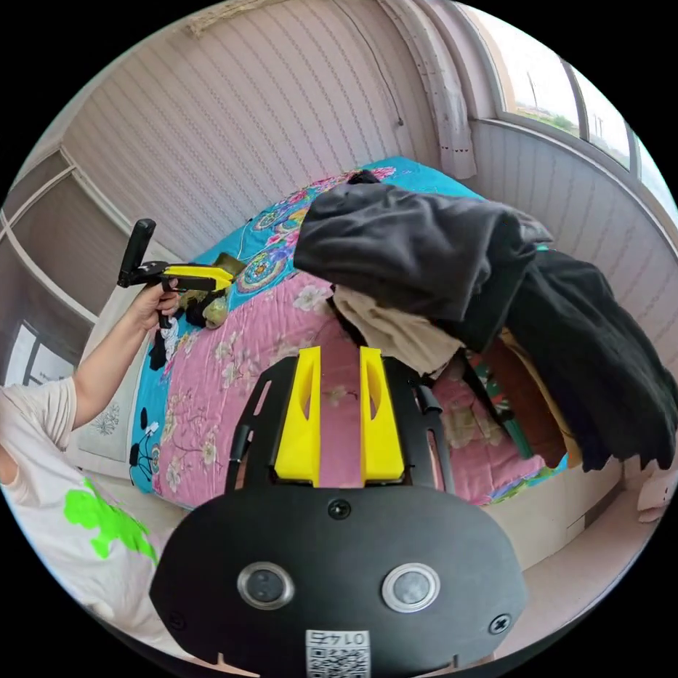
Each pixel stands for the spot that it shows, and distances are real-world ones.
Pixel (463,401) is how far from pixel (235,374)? 28.2 in
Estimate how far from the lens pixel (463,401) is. 14.5 in
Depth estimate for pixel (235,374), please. 26.9 in
